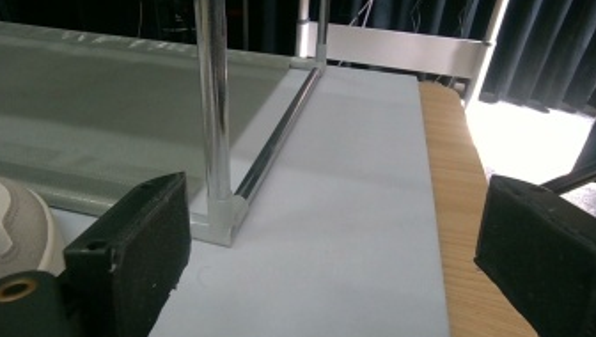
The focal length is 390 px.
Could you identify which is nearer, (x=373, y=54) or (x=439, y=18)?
(x=373, y=54)

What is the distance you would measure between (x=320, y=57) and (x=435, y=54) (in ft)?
2.839

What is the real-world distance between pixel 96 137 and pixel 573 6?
6.655 ft

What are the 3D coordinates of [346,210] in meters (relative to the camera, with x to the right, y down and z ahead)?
(0.026, 0.023, 0.209)

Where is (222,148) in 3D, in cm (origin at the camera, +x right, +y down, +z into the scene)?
(-3.0, -0.8, 15.5)

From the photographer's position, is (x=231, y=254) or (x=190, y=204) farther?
(x=190, y=204)

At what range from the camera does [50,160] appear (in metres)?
0.227

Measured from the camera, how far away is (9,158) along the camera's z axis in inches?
8.88

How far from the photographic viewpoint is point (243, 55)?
0.424 meters

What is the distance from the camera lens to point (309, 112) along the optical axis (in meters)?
0.314

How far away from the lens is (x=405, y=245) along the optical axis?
188 millimetres

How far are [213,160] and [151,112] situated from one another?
0.524ft

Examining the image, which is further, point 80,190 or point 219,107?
point 80,190

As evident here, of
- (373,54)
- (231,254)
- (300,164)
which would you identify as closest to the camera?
(231,254)

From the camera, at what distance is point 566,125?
5.925 feet

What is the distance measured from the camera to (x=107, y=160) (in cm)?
23.1

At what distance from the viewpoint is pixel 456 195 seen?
0.230m

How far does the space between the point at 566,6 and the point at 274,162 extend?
187.6 centimetres

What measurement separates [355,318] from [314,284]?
2.2 centimetres

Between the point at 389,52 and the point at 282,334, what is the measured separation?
1.165m

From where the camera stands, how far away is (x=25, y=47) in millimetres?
407

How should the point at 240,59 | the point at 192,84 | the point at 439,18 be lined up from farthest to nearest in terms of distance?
1. the point at 439,18
2. the point at 240,59
3. the point at 192,84

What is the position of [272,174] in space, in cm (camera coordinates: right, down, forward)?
(-1.6, 0.4, 23.3)
